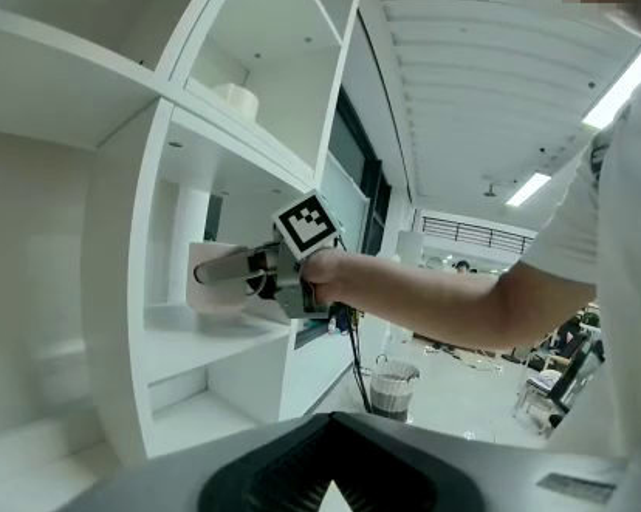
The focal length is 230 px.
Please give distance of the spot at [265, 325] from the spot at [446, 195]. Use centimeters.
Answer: 490.6 cm
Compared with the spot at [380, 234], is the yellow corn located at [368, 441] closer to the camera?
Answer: I can't tell, because I don't see any yellow corn.
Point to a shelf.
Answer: [206, 345]
